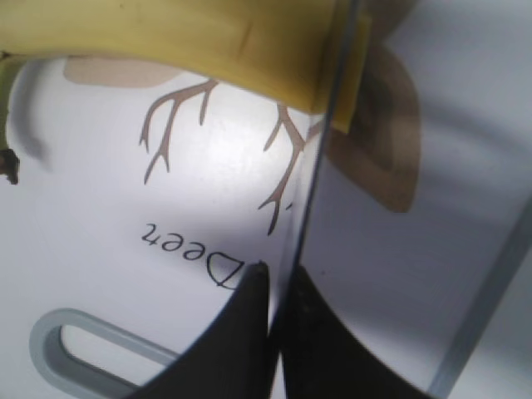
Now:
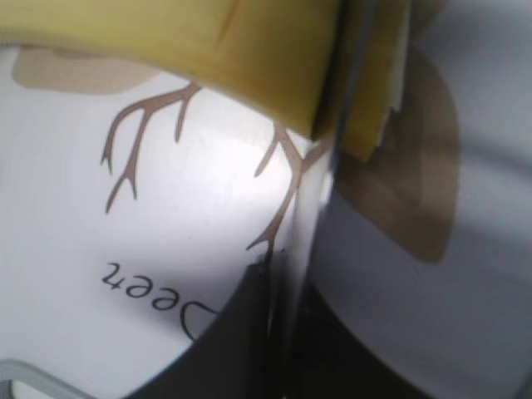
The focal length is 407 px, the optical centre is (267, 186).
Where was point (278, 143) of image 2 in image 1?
[282, 123]
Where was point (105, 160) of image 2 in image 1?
[142, 141]
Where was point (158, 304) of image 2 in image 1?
[188, 255]
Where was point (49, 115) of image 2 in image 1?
[95, 105]
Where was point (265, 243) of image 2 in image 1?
[273, 203]
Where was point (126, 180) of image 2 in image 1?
[161, 157]
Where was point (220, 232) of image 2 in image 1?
[237, 196]
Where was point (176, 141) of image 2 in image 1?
[201, 125]
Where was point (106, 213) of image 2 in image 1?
[145, 183]
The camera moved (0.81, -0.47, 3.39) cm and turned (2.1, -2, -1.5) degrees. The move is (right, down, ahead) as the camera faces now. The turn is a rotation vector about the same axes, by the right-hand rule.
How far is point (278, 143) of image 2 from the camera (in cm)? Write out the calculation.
In image 1: (282, 123)
Lens distortion: small
Corrected for the turn = (282, 123) rotated by (-2.1, 2, 1.5) degrees = (298, 139)
Shift in x = 298 − 278 = 20 px
Pixels from centre = 298 − 267 = 31 px
Depth = (focal length × move right − pixels from centre × move ahead) / shift = (407 × 0.81 − 31 × 3.39) / 20 = (329.67 − 105.09) / 20 = 224.58 / 20 = 11.2 cm
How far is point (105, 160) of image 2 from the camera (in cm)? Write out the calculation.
In image 1: (142, 141)
Lens distortion: small
Corrected for the turn = (142, 141) rotated by (-2.1, 2, 1.5) degrees = (159, 153)
Shift in x = 159 − 105 = 54 px
Pixels from centre = 159 − 267 = -108 px
Depth = (focal length × move right − pixels from centre × move ahead) / shift = (407 × 0.81 − (-108) × 3.39) / 54 = (329.67 − (-366.12)) / 54 = 695.79 / 54 = 12.9 cm
